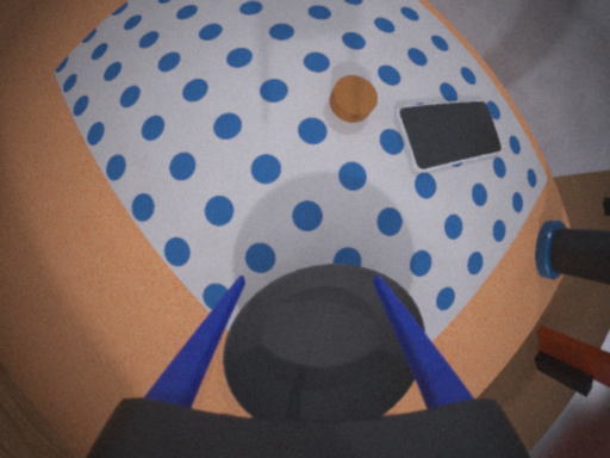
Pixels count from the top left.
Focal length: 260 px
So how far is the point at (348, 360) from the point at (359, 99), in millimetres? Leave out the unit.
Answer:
245
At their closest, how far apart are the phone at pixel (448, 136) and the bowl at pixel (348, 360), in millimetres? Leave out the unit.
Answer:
112
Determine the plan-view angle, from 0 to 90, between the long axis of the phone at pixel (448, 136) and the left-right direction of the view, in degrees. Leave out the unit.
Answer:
16
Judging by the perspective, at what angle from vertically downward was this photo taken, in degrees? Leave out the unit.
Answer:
6
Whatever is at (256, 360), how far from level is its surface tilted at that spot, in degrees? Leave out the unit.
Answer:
45
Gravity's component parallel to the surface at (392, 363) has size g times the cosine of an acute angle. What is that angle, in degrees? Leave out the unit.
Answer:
37
